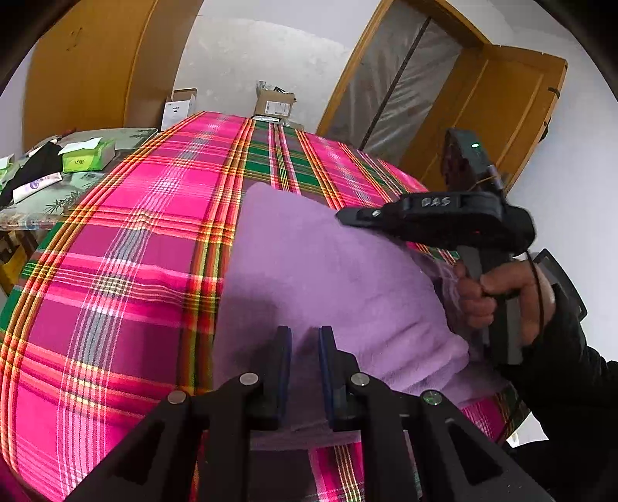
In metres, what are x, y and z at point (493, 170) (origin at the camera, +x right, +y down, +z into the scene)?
(0.157, -0.084, 0.139)

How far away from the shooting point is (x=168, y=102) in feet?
2.949

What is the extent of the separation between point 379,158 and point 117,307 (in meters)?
2.019

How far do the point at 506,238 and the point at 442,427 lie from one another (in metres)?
0.156

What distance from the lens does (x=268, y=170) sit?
318 mm

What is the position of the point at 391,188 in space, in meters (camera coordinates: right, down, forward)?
(0.190, -0.185, 0.488)

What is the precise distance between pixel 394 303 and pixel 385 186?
38.3cm

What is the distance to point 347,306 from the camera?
6.13 inches

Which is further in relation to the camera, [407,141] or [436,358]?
[407,141]

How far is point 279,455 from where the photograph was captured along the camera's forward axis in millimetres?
94

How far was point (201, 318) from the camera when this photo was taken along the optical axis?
0.433ft

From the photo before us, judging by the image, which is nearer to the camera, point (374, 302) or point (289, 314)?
point (289, 314)

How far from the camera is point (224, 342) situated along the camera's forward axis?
0.377ft

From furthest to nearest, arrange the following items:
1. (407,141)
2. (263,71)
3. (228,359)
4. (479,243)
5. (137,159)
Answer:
(407,141), (263,71), (137,159), (479,243), (228,359)

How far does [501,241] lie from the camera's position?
0.136 m

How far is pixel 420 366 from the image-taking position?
5.38 inches

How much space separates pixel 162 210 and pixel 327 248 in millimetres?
153
